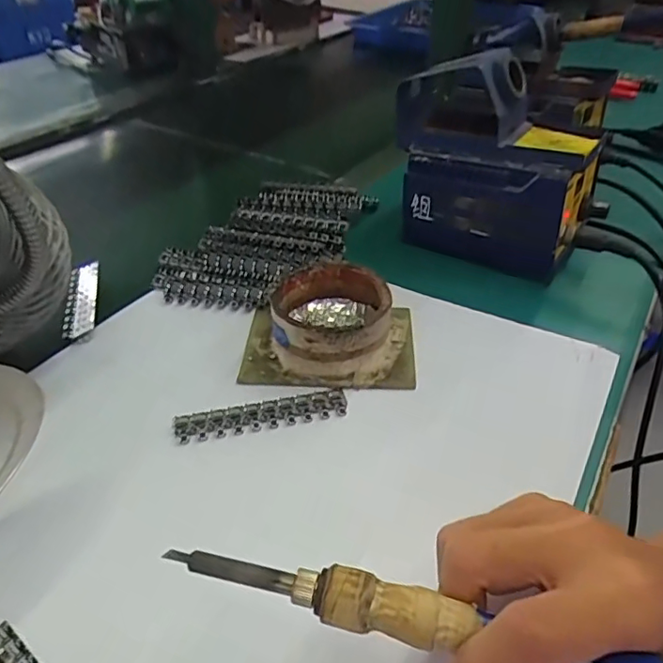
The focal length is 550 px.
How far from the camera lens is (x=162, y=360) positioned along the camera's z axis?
1.294 ft

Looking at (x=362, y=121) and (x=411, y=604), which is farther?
(x=362, y=121)

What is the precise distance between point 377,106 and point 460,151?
1.383 ft

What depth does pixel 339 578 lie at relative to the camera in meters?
0.201

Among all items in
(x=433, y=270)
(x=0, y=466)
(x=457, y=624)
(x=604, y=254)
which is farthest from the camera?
(x=433, y=270)

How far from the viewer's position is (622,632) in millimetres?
181

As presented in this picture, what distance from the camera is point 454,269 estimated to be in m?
0.505

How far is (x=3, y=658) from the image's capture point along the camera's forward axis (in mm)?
241

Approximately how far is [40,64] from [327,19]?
2.040 ft

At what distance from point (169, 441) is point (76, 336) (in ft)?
0.431

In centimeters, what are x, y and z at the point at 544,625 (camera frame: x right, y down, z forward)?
(6.6, 9.2, 17.1)

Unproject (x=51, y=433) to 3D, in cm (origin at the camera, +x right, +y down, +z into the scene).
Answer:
(-17.3, 6.3, 33.9)

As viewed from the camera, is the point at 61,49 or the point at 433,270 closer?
the point at 433,270

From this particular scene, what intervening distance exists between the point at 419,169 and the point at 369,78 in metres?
0.788

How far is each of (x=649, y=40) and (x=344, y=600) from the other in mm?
1079

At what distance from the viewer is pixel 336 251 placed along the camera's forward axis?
48.8cm

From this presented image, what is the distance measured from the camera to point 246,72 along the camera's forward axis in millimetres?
947

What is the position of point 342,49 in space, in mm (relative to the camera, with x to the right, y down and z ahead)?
(23, -588, 1148)

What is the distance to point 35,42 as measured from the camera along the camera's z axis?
214.1 cm

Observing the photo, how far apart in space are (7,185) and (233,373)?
181 mm

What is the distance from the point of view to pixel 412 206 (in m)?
0.497

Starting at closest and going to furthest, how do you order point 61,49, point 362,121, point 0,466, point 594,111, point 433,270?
1. point 0,466
2. point 433,270
3. point 594,111
4. point 362,121
5. point 61,49

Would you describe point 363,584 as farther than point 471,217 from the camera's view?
No
